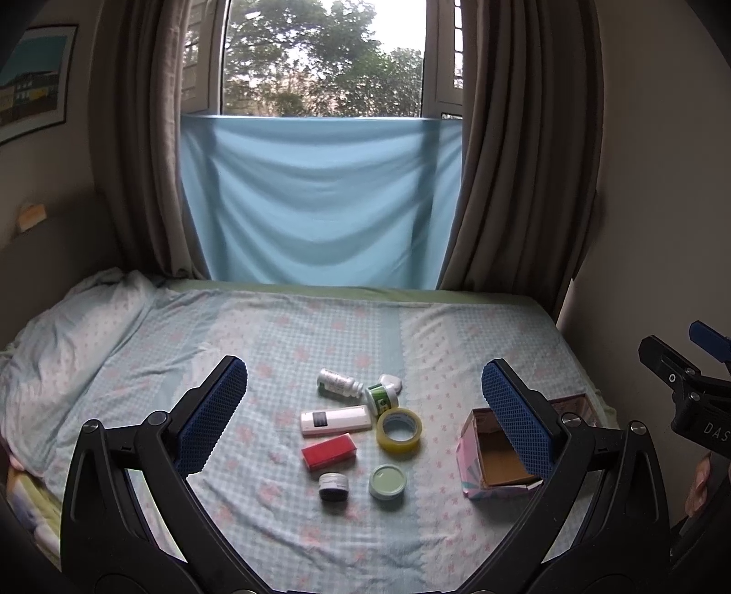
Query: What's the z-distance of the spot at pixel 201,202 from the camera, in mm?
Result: The spot at pixel 201,202 is at a depth of 1071mm.
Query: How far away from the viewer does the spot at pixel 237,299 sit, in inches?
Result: The spot at pixel 237,299 appears at a camera distance of 36.3in.
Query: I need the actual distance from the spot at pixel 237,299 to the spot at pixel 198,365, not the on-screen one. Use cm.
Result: From the spot at pixel 237,299 to the spot at pixel 198,365 it is 31.2cm.
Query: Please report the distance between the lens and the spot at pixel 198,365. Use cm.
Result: The spot at pixel 198,365 appears at a camera distance of 66.1cm.
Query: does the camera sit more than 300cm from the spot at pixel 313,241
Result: Nope.
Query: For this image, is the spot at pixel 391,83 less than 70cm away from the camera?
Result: Nope.
